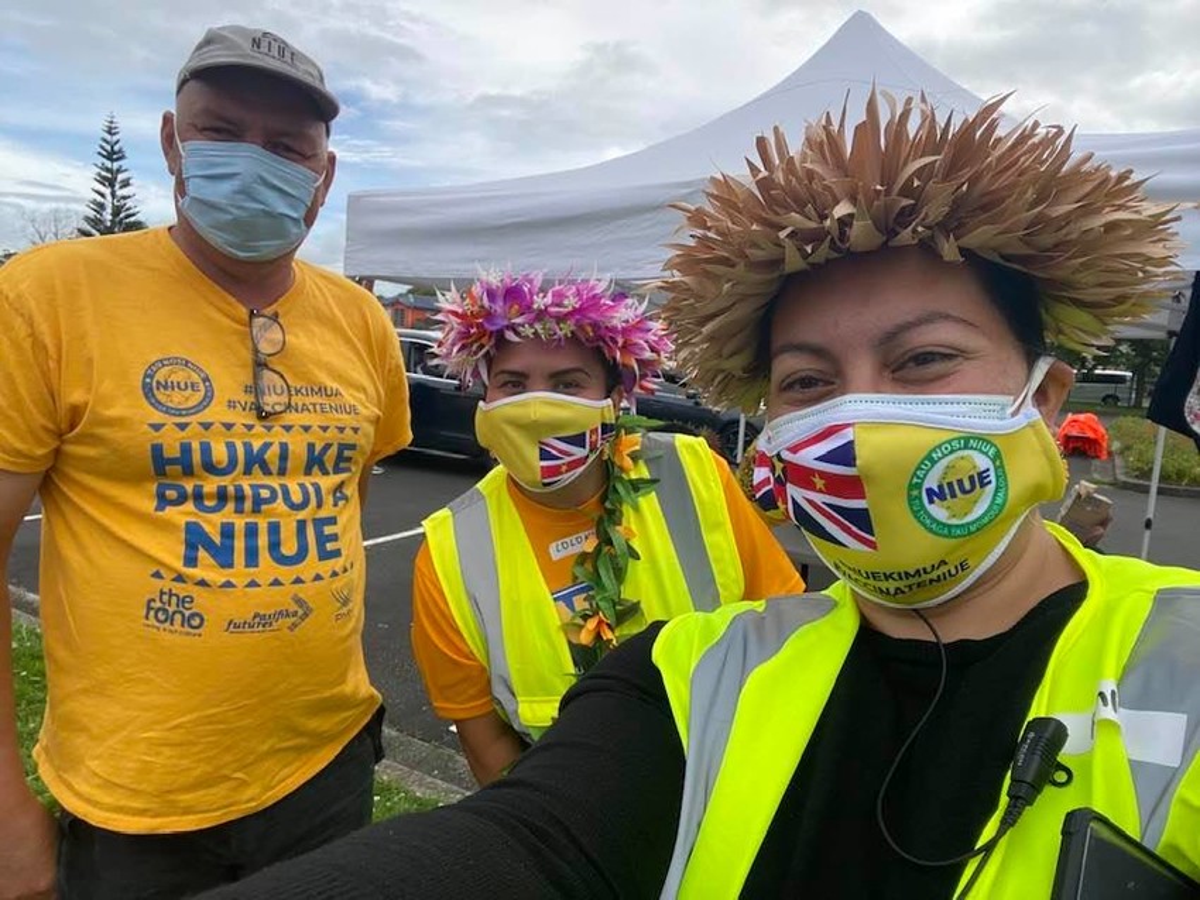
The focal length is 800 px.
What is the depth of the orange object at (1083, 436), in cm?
378.1
